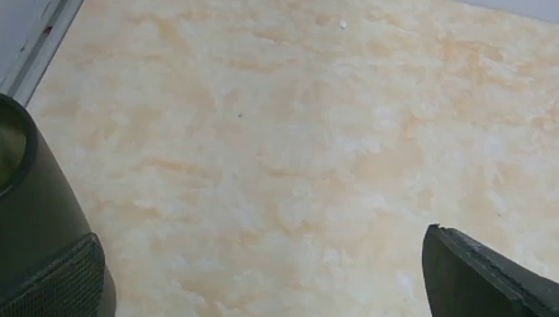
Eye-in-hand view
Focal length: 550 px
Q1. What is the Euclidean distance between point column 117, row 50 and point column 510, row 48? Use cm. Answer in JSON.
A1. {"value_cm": 44.9}

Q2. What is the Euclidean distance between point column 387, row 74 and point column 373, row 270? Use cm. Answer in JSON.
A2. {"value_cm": 23.3}

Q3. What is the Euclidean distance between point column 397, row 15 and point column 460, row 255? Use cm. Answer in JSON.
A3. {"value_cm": 57.3}

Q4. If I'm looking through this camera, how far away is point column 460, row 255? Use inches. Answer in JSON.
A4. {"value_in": 4.9}

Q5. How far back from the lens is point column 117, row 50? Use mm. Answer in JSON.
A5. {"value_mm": 564}

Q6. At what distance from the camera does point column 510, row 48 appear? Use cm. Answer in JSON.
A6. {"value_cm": 65.3}

